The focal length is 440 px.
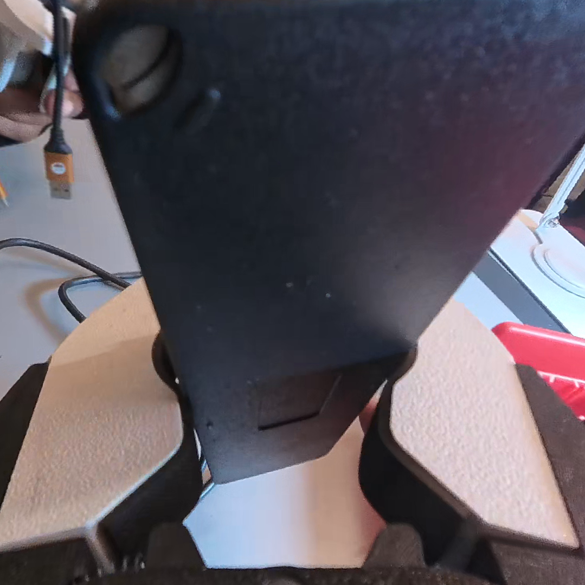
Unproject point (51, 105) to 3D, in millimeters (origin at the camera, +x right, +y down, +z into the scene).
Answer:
(-142, -110, 258)

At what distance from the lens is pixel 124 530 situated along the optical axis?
0.209 feet

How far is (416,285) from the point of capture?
0.229 feet

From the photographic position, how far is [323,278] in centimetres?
6.2

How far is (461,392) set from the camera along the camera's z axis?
0.083 metres

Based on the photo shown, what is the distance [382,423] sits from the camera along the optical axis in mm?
77

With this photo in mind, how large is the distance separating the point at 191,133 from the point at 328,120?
1.3cm

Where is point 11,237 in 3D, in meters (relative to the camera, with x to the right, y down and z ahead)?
(-0.188, -0.037, 0.290)

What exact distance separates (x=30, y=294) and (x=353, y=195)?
271 mm

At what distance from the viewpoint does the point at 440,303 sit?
77 millimetres

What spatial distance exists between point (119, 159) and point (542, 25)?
3.9cm

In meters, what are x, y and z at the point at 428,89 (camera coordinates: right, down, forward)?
(0.013, -0.019, 0.041)

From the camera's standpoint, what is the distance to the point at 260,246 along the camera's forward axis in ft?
0.176

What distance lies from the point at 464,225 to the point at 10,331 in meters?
0.260

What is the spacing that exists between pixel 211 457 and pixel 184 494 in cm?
4.4

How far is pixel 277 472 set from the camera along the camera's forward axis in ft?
0.766

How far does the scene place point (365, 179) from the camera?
0.049 meters
